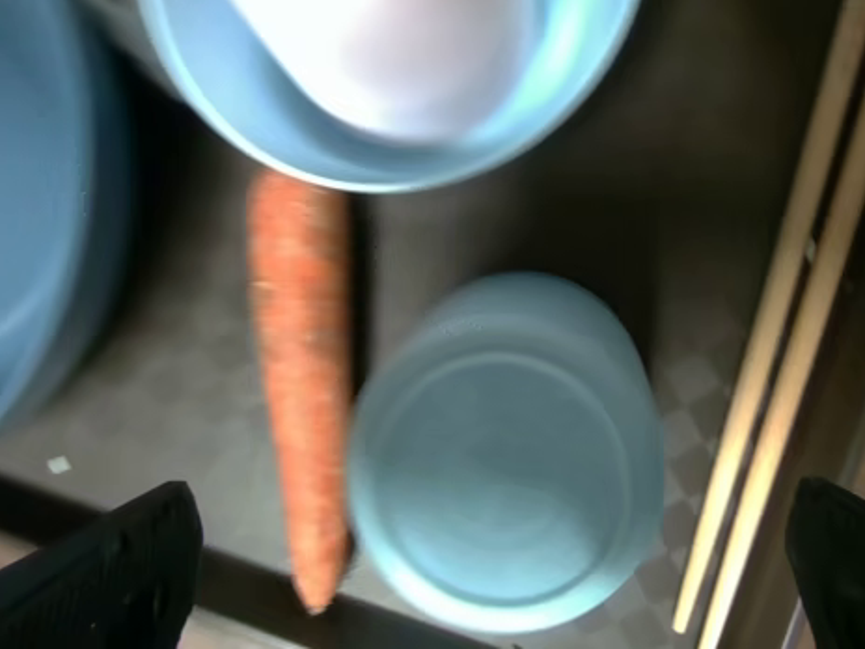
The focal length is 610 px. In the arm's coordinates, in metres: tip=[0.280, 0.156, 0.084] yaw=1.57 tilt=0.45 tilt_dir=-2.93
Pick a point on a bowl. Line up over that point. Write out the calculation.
Bowl: pixel (230, 79)
Where the gripper would land: (483, 515)
Error right in the image ≈ -0.069 m
Error up in the image ≈ 0.093 m
Image right, in the arm's axes = (cos(yaw), sin(yaw)) = (cos(1.57), sin(1.57)) = (0.001, 1.000)
Image up, in the arm's axes = (-sin(yaw), cos(yaw)) = (-1.000, 0.001)
Move = error right × image right + error up × image up = -0.069 × (0.001, 1.000) + 0.093 × (-1.000, 0.001) = (-0.093, -0.069) m
Goal = tip + move = (0.280, 0.156) + (-0.093, -0.069) = (0.187, 0.087) m
Distance to move = √((-0.093)² + (-0.069)²) = 0.116 m
Lined up to begin with (within 0.02 m)? 0.116 ≥ 0.02, so no
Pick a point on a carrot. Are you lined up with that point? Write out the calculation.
Carrot: pixel (295, 209)
Where the gripper would land: (483, 515)
Error right in the image ≈ -0.058 m
Error up in the image ≈ 0.062 m
Image right, in the arm's axes = (cos(yaw), sin(yaw)) = (cos(1.57), sin(1.57)) = (0.001, 1.000)
Image up, in the arm's axes = (-sin(yaw), cos(yaw)) = (-1.000, 0.001)
Move = error right × image right + error up × image up = -0.058 × (0.001, 1.000) + 0.062 × (-1.000, 0.001) = (-0.062, -0.058) m
Goal = tip + move = (0.280, 0.156) + (-0.062, -0.058) = (0.218, 0.098) m
Distance to move = √((-0.062)² + (-0.058)²) = 0.085 m
Lined up (within 0.02 m)? 0.085 ≥ 0.02, so no
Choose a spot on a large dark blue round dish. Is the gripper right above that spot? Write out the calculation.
Large dark blue round dish: pixel (10, 176)
Where the gripper would land: (483, 515)
Error right in the image ≈ -0.166 m
Error up in the image ≈ 0.079 m
Image right, in the arm's axes = (cos(yaw), sin(yaw)) = (cos(1.57), sin(1.57)) = (0.001, 1.000)
Image up, in the arm's axes = (-sin(yaw), cos(yaw)) = (-1.000, 0.001)
Move = error right × image right + error up × image up = -0.166 × (0.001, 1.000) + 0.079 × (-1.000, 0.001) = (-0.079, -0.166) m
Goal = tip + move = (0.280, 0.156) + (-0.079, -0.166) = (0.201, -0.010) m
Distance to move = √((-0.079)² + (-0.166)²) = 0.184 m
Lined up (within 0.02 m)? 0.184 ≥ 0.02, so no
